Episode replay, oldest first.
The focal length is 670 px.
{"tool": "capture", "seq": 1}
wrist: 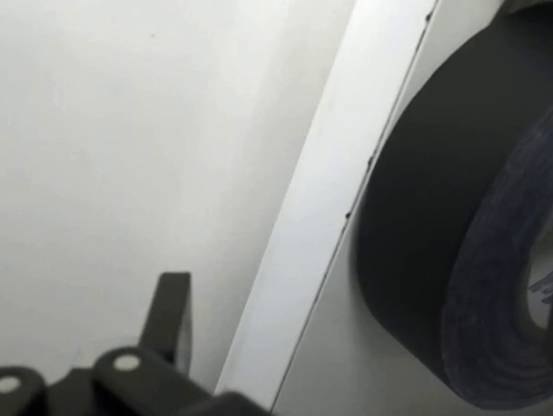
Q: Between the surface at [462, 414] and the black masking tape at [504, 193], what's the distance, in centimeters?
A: ~19cm
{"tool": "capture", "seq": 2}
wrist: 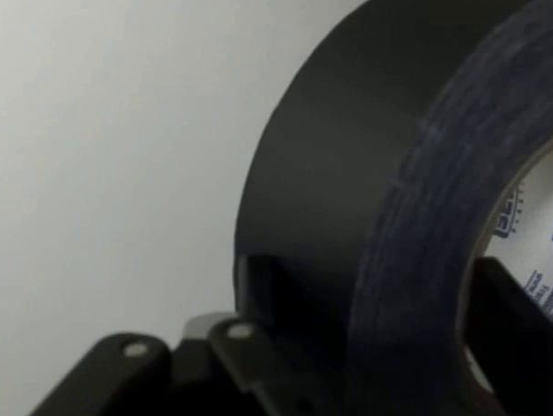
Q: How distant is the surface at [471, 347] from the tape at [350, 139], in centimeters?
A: ~6cm
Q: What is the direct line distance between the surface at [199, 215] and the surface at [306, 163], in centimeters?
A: ~11cm
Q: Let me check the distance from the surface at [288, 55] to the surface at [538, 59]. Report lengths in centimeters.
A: ~12cm
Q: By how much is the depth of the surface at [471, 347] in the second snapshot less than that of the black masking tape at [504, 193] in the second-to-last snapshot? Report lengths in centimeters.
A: 4cm
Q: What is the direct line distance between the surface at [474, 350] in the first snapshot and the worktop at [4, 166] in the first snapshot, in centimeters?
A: ~18cm
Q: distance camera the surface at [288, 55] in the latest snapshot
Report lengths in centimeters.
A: ~24cm
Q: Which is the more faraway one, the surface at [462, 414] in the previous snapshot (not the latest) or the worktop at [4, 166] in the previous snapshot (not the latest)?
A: the surface at [462, 414] in the previous snapshot (not the latest)
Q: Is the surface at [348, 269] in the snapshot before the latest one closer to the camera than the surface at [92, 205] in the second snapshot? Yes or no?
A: no
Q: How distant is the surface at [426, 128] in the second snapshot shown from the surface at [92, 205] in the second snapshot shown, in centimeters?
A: ~14cm
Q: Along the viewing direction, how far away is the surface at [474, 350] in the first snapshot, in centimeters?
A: ~24cm
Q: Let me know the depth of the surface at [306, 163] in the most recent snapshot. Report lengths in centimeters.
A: ~15cm
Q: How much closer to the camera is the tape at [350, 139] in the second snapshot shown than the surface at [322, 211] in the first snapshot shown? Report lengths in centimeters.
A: 13cm
